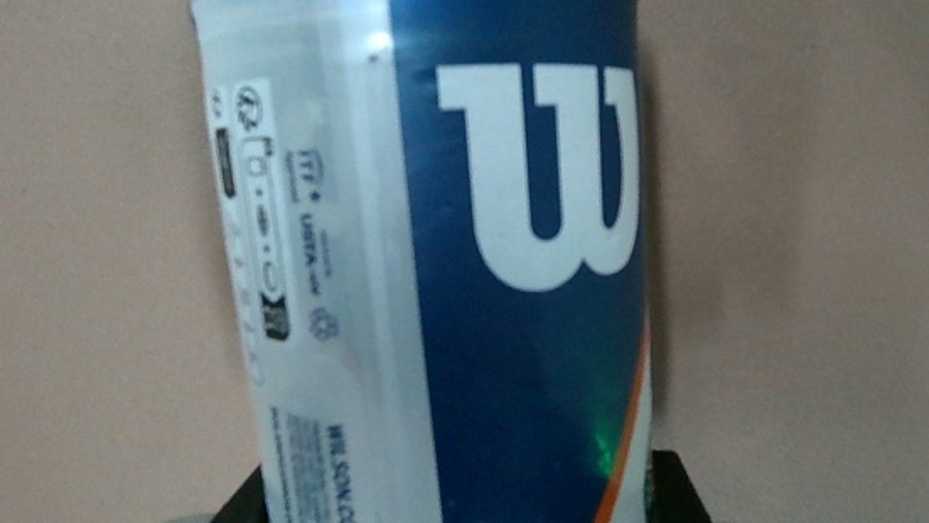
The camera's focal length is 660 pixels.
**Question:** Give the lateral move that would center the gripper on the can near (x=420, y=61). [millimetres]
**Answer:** 2 to the left

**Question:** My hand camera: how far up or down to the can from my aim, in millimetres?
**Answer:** 93 up

